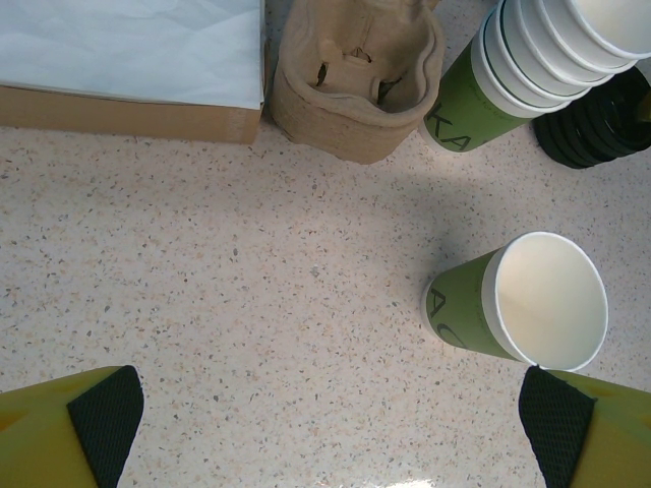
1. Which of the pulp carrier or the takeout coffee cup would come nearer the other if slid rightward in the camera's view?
The pulp carrier.
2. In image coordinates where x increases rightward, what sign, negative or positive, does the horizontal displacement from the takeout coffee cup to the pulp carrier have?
Negative.
